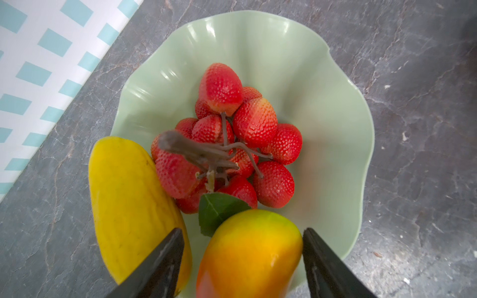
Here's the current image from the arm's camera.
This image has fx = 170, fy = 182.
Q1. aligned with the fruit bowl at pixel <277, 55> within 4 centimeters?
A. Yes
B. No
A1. B

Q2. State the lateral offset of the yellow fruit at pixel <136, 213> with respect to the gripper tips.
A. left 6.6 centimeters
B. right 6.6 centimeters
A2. A

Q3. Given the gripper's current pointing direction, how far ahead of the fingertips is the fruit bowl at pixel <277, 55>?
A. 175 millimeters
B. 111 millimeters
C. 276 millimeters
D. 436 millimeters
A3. B

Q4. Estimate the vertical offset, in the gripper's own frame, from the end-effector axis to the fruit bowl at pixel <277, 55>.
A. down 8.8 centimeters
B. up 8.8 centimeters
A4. B

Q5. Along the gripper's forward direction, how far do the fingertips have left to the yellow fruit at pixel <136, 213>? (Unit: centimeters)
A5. 1.4 centimeters

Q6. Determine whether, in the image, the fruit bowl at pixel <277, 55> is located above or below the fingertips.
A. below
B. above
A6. B

